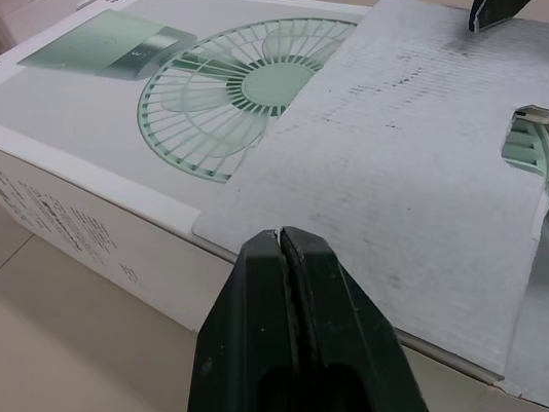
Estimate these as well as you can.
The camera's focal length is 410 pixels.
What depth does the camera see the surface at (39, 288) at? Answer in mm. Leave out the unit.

195

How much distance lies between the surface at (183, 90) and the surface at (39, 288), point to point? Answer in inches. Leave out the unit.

4.9

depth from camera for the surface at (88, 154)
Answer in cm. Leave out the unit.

13.1

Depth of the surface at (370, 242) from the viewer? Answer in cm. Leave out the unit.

9.9

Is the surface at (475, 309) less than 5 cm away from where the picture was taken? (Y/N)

N

